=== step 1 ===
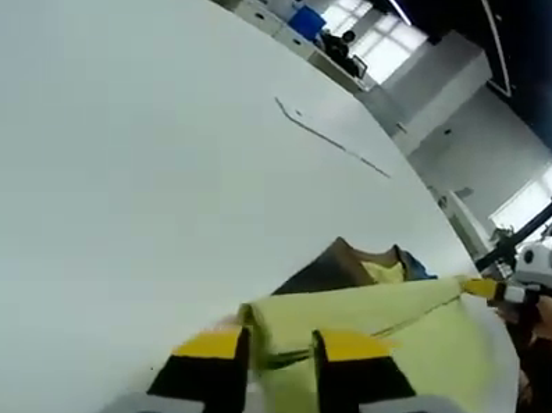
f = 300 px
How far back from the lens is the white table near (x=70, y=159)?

approximately 12.9 cm

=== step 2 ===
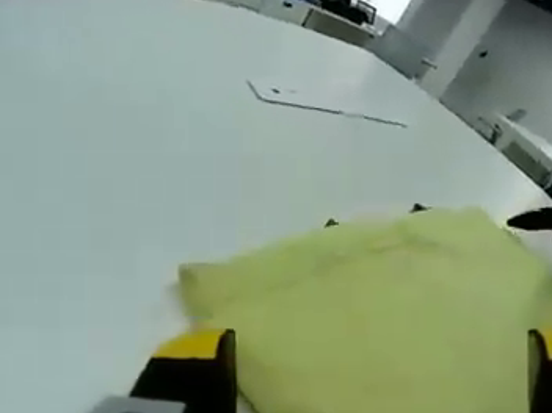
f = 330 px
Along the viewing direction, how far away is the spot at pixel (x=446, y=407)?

approximately 14.5 cm

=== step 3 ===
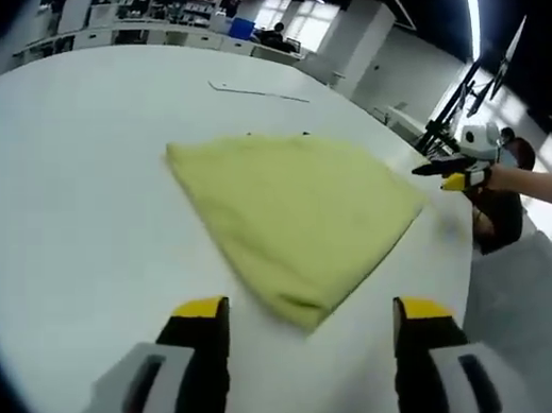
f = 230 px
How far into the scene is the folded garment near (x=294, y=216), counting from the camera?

approximately 21.5 cm

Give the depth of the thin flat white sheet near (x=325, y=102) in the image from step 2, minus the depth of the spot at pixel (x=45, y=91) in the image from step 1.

31.8 cm

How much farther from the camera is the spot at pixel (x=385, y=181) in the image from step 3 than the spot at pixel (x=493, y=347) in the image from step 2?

16.6 cm

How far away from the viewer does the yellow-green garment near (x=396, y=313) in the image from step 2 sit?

approximately 18.9 cm

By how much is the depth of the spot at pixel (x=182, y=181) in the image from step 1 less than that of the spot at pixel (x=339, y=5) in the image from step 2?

236.9 cm

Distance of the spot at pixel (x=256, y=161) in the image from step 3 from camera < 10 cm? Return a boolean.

false

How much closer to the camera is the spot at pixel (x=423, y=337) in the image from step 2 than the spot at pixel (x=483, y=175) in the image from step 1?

361.0 cm

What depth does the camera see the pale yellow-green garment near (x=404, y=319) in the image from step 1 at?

approximately 21.6 cm

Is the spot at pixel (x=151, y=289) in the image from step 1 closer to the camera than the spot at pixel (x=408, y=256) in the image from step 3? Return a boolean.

true

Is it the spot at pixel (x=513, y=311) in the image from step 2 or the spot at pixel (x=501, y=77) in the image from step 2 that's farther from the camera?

the spot at pixel (x=501, y=77) in the image from step 2

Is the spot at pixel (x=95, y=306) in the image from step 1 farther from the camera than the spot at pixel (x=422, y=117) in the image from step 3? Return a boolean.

false

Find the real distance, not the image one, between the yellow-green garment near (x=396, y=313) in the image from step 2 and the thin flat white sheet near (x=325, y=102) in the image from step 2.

approximately 34.4 cm

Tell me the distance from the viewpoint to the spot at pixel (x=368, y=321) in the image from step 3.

approximately 15.5 cm

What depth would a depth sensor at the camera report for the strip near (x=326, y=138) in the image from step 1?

approximately 42.8 cm

